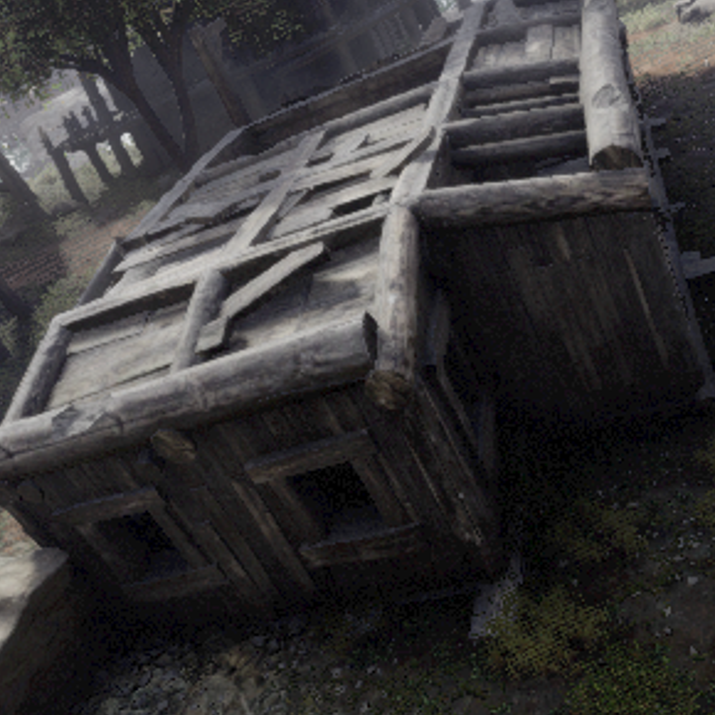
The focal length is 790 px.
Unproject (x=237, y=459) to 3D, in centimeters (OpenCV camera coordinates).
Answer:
(-110, 102, 770)

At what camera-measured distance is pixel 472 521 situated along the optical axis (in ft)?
24.3

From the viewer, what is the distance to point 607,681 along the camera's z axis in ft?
20.6

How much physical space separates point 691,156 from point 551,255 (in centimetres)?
891

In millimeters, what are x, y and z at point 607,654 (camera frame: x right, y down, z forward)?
(2057, 2437, 5994)

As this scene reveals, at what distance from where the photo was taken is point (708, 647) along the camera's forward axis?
624cm

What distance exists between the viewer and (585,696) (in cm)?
607

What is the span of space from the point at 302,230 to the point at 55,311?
14.3 m

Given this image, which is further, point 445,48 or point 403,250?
point 445,48

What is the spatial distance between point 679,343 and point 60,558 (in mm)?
7026

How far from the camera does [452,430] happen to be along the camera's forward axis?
7.67 m

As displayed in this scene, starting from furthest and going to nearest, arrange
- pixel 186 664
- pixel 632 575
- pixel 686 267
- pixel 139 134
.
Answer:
pixel 139 134 > pixel 686 267 > pixel 186 664 > pixel 632 575

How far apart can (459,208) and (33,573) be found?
573 cm

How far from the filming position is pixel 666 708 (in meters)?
5.86

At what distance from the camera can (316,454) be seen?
731 centimetres

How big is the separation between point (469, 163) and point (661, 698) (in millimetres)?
6647

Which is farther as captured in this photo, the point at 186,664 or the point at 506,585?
the point at 186,664

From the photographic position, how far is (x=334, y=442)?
7216 millimetres

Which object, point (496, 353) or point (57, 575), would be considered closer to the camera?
point (57, 575)

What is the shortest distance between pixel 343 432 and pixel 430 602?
7.18 feet

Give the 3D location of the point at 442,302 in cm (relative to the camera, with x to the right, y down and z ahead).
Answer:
(92, -54, 831)

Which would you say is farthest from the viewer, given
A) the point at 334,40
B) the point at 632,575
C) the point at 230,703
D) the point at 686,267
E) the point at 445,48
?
the point at 334,40

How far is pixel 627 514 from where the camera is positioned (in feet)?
25.0
